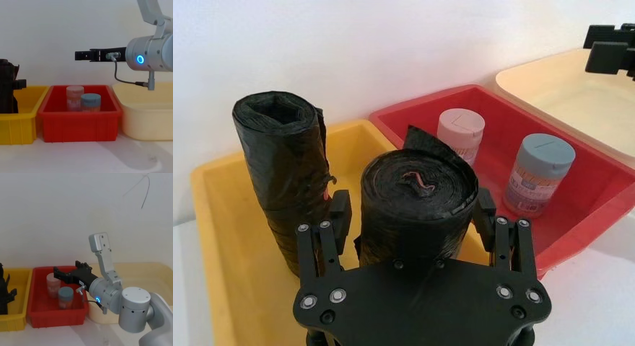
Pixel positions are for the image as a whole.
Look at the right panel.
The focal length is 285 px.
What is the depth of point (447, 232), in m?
0.12
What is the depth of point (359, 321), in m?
0.10
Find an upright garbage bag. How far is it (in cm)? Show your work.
Location: (416, 188)
Edges: (362, 194), (474, 204)
Span in pixels = √((474 - 362)² + (204 - 194)²) = 112 px
Physical span ≈ 4.9 cm
Distance = focal length · physical span / span in pixels = 285 · 4.9 / 112 = 12.5 cm
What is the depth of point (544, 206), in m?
0.31
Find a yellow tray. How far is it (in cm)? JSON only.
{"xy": [217, 216], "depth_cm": 24.9}
